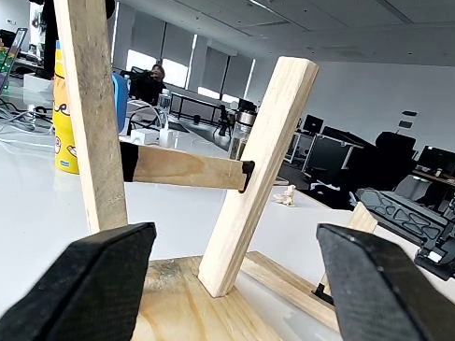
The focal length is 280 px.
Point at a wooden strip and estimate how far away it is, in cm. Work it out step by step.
Location: (294, 75)
Opposite edges: (211, 293), (301, 59)
Span in the image = √((301 - 211)² + (293 - 59)²) = 251 px
True span ≈ 21.0 cm
Depth = focal length × true span / span in the image = 280 × 21.0 / 251 = 23.4 cm
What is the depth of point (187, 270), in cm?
28.0
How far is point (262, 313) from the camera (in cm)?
29.1
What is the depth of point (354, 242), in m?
0.07
